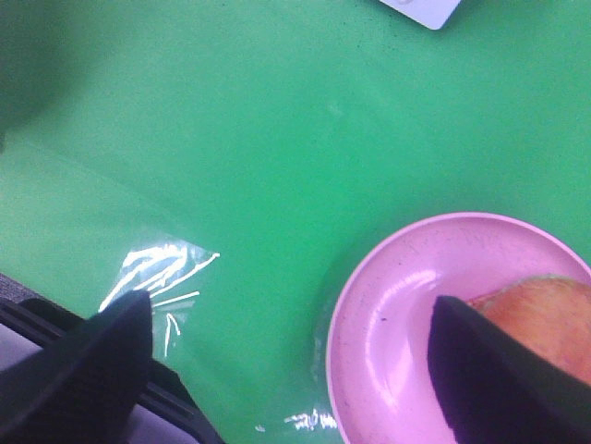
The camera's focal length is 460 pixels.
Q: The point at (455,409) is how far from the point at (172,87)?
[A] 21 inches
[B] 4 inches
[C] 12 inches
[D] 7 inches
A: C
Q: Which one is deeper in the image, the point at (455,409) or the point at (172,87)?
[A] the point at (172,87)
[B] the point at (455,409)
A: A
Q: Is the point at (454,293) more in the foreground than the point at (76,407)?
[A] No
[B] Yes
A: A
